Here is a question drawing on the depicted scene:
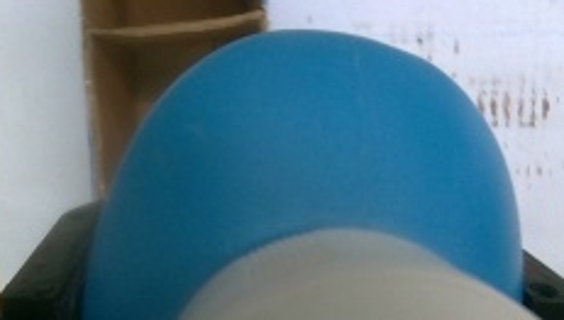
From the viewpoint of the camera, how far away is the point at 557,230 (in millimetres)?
508

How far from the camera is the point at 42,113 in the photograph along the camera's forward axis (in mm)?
445

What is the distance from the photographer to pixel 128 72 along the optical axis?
0.402 metres

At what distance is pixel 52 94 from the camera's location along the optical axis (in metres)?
0.444

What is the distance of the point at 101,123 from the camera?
293 millimetres

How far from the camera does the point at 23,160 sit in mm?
447

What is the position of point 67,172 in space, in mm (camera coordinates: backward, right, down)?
(-452, -191, 10)

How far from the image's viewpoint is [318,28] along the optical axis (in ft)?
1.509

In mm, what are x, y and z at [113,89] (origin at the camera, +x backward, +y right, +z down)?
(-340, -111, -46)

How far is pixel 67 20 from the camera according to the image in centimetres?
43.9

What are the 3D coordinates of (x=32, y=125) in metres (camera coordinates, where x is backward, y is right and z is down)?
(-0.445, -0.219, -0.031)

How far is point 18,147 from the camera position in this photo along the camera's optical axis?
44.6 centimetres
